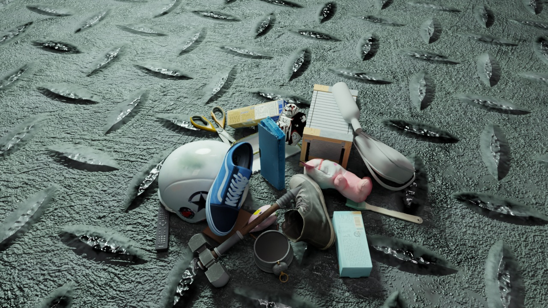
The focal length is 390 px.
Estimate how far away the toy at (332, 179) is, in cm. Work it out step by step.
Edge pixels: (300, 162), (371, 191)
Physical size ~ 22.0 cm
Size in pixels = sqrt((371 - 300)**2 + (191 - 162)**2) = 77 px
Distance = focal length * physical size / size in pixels = 390 * 22.0 / 77 = 111.4 cm
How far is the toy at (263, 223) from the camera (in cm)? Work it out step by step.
Edge pixels: (249, 232), (276, 216)
Physical size ~ 8.4 cm
Size in pixels = sqrt((276 - 249)**2 + (232 - 216)**2) = 31 px
Distance = focal length * physical size / size in pixels = 390 * 8.4 / 31 = 105.7 cm
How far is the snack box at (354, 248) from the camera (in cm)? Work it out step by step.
Edge pixels: (347, 211), (357, 277)
Physical size ~ 17.5 cm
Size in pixels = sqrt((357 - 347)**2 + (277 - 211)**2) = 67 px
Distance = focal length * physical size / size in pixels = 390 * 17.5 / 67 = 101.9 cm
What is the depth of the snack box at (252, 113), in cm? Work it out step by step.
Edge pixels: (226, 116), (286, 103)
Physical size ~ 20.2 cm
Size in pixels = sqrt((286 - 226)**2 + (116 - 103)**2) = 61 px
Distance = focal length * physical size / size in pixels = 390 * 20.2 / 61 = 129.1 cm
